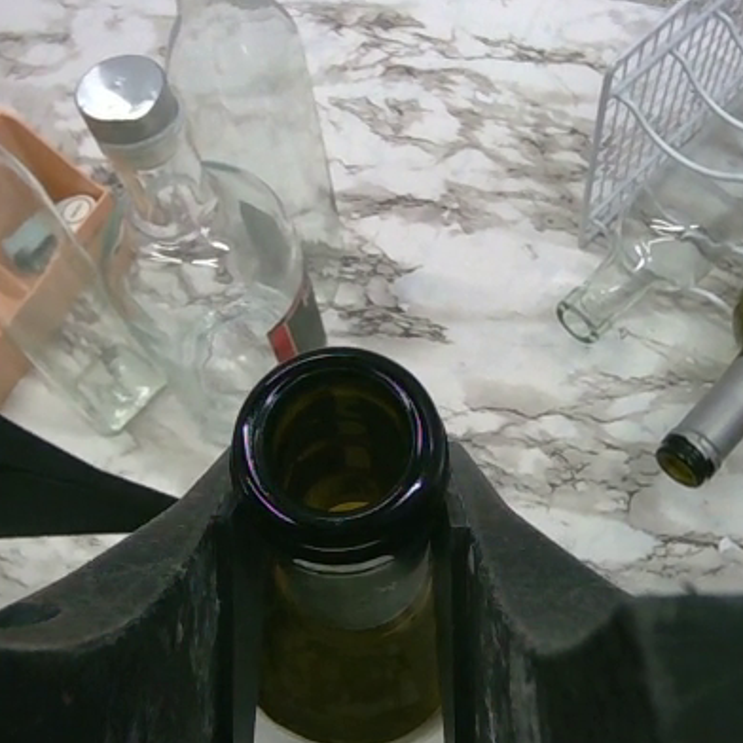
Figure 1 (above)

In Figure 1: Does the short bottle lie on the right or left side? left
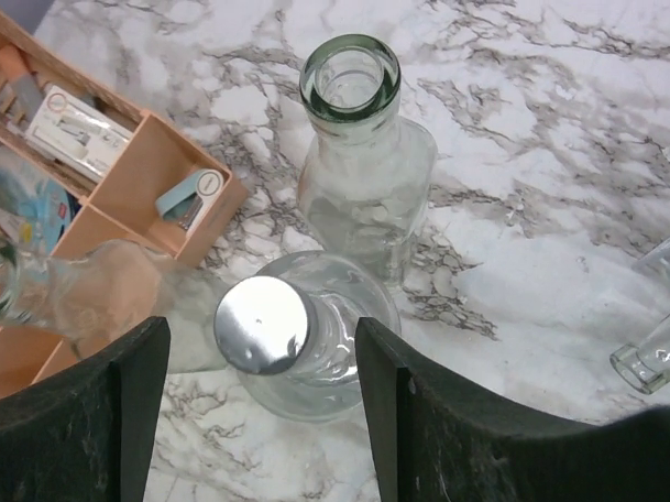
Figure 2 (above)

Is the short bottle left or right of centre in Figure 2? left
